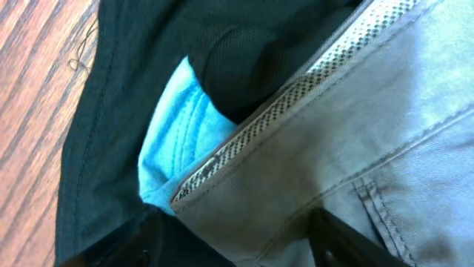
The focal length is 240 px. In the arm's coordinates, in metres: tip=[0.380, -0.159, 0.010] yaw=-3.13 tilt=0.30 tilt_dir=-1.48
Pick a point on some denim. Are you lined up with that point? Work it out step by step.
Denim: at (189, 128)
Going straight down, the gripper lands at: (234, 220)
Gap right in the image ≈ -0.018 m
Gap up in the image ≈ 0.036 m
Image right, in the arm's axes = (cos(yaw), sin(yaw)) = (cos(-3.13), sin(-3.13)) = (-1.000, -0.012)
Image up, in the arm's axes = (-sin(yaw), cos(yaw)) = (0.012, -1.000)
Move = gap right × image right + gap up × image up = -0.018 × (-1.000, -0.012) + 0.036 × (0.012, -1.000) = (0.018, -0.036) m
Goal = tip + move = (0.380, -0.159) + (0.018, -0.036) = (0.398, -0.195) m
Length of the move = √(0.018² + (-0.036)²) = 0.040 m
Lined up (within 0.02 m)? 0.040 ≥ 0.02, so no
